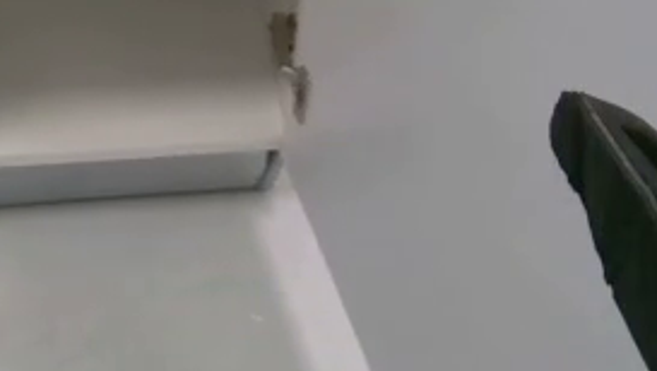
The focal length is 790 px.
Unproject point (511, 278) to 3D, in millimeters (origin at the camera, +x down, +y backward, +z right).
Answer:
(48, -444, 95)

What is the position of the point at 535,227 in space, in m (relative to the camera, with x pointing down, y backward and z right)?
(0.020, -0.413, 0.100)

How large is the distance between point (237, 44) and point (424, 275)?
39.0 cm

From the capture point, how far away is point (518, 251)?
0.433 metres

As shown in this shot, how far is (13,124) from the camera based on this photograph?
736 millimetres

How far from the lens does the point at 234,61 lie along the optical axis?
2.685 feet

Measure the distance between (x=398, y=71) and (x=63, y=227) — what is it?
456mm

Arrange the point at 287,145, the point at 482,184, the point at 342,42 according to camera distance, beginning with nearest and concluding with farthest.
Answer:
1. the point at 482,184
2. the point at 342,42
3. the point at 287,145

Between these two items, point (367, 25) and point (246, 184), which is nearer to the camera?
point (367, 25)

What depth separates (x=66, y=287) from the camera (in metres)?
0.774

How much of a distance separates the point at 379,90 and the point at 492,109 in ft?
0.441

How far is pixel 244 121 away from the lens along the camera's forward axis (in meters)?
0.777

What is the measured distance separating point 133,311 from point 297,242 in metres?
0.185

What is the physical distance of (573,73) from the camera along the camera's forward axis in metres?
0.358

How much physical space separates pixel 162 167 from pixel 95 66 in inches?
5.07

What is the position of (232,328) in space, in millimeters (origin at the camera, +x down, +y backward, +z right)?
(140, -777, -97)

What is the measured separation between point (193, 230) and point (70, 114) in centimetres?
17.9

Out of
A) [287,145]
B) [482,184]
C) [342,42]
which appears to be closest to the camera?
[482,184]

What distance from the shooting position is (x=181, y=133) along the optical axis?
76.3 cm

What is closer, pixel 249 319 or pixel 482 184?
pixel 482 184

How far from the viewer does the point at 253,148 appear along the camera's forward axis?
774 mm

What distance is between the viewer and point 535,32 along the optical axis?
0.377m
